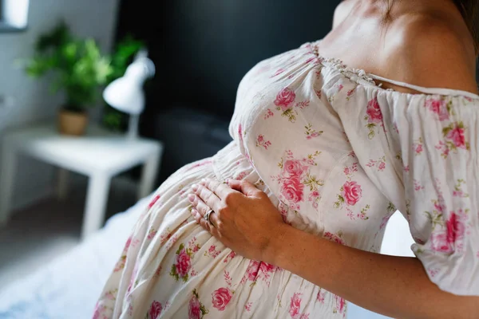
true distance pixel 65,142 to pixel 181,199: 5 feet.
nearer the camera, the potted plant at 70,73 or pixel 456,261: Pixel 456,261.
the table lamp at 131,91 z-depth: 10 feet.
